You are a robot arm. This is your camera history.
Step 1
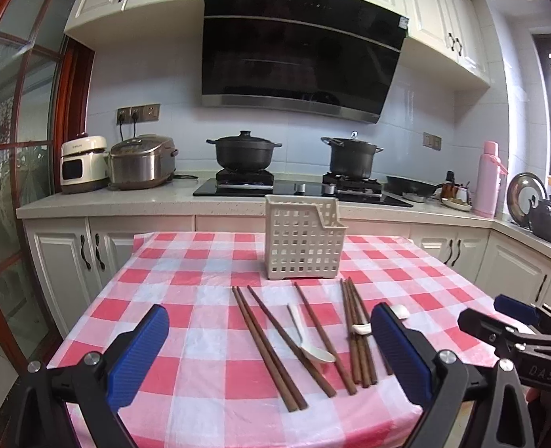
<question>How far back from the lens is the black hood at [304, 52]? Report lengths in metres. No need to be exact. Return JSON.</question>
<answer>{"result_m": 0.89}</answer>
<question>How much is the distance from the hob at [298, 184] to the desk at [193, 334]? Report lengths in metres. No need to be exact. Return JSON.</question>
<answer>{"result_m": 0.62}</answer>
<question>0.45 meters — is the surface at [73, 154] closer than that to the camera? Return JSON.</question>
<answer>{"result": false}</answer>
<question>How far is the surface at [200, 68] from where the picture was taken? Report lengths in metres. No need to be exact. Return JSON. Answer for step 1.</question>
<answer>{"result_m": 1.05}</answer>
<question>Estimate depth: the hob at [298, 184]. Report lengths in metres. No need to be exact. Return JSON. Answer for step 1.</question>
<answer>{"result_m": 0.81}</answer>
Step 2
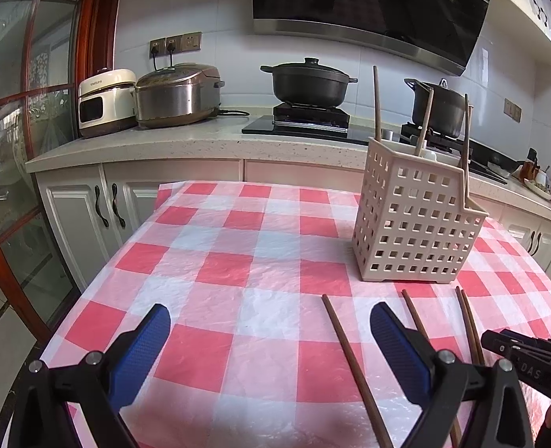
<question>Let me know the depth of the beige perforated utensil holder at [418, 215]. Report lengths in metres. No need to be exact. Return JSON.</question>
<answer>{"result_m": 0.21}</answer>
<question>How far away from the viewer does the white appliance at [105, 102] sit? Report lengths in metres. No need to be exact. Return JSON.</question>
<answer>{"result_m": 0.61}</answer>
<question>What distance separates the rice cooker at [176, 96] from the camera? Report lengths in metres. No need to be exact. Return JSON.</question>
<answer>{"result_m": 0.61}</answer>
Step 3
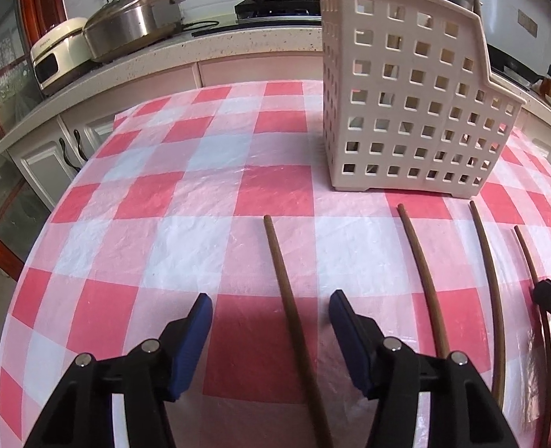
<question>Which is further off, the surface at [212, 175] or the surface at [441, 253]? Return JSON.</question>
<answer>{"result": "surface at [212, 175]"}</answer>
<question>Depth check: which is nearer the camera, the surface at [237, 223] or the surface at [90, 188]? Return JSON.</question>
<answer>{"result": "surface at [237, 223]"}</answer>
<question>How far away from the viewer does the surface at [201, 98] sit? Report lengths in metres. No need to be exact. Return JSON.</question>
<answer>{"result_m": 0.34}</answer>
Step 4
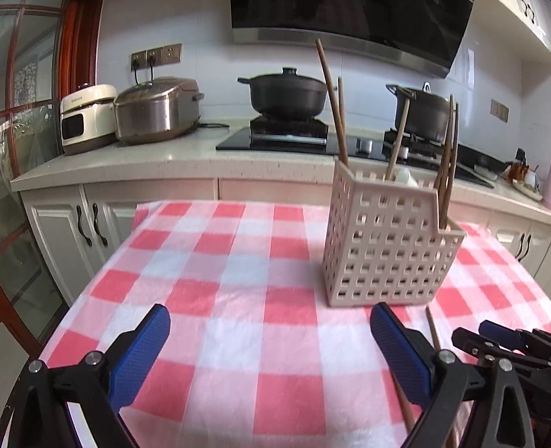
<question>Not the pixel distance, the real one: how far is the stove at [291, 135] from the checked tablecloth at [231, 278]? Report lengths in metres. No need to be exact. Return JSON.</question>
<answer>{"result_m": 0.47}</answer>
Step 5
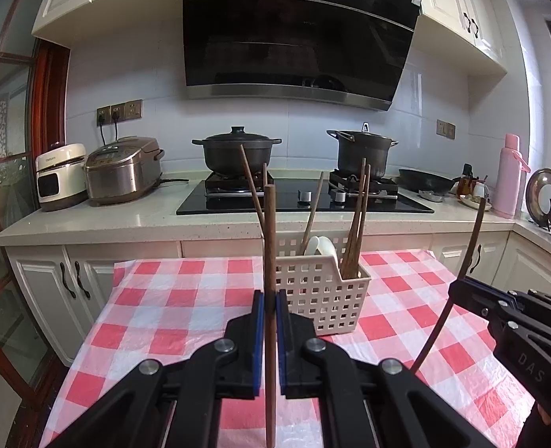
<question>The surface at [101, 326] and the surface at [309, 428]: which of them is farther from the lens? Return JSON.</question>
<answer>{"result": "surface at [101, 326]"}</answer>
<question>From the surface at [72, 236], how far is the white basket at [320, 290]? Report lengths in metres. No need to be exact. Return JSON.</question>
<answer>{"result_m": 0.64}</answer>
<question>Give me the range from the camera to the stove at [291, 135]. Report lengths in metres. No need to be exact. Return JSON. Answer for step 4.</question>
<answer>{"result_m": 0.64}</answer>
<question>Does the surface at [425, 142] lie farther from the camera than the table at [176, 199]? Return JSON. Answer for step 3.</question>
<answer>{"result": false}</answer>
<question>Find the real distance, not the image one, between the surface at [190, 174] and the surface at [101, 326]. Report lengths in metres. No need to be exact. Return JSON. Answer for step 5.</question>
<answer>{"result_m": 0.84}</answer>
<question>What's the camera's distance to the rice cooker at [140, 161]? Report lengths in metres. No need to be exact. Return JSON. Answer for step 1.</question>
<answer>{"result_m": 0.80}</answer>
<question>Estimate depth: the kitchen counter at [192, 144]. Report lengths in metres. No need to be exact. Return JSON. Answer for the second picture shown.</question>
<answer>{"result_m": 0.46}</answer>
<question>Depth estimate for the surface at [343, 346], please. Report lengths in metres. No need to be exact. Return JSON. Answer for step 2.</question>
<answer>{"result_m": 0.19}</answer>
